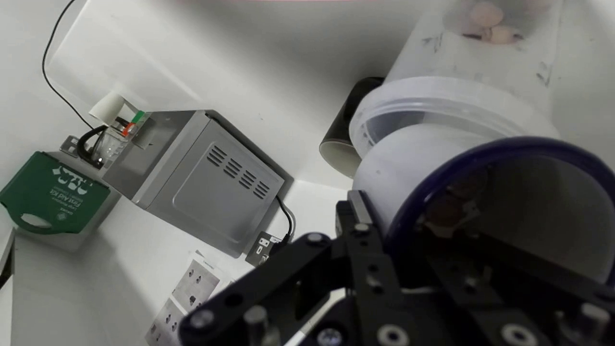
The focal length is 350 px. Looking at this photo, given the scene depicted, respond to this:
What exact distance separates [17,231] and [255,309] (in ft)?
4.956

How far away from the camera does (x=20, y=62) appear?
1.182 m

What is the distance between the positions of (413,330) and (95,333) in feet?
3.408

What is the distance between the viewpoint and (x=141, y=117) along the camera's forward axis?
94.7cm

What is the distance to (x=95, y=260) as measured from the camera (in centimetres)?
120.6

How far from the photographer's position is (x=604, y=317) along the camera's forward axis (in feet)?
0.286

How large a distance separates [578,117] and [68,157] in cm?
146.3

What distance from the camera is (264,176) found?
76.7 cm

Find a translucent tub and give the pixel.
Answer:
[475, 65]

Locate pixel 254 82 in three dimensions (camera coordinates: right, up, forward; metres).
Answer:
(-0.080, 0.138, 0.524)

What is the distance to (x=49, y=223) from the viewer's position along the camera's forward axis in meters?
1.241

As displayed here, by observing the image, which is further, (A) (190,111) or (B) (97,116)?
(B) (97,116)

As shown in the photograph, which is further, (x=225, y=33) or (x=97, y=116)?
(x=97, y=116)

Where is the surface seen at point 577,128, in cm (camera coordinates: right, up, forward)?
(23.8, 4.0, 30.8)

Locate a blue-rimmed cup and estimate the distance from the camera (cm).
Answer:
[405,166], 14.4 cm

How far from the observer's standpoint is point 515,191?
0.170 m

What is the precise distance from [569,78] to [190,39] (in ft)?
1.514

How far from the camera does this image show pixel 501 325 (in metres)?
0.075

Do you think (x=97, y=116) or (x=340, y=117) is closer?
(x=340, y=117)
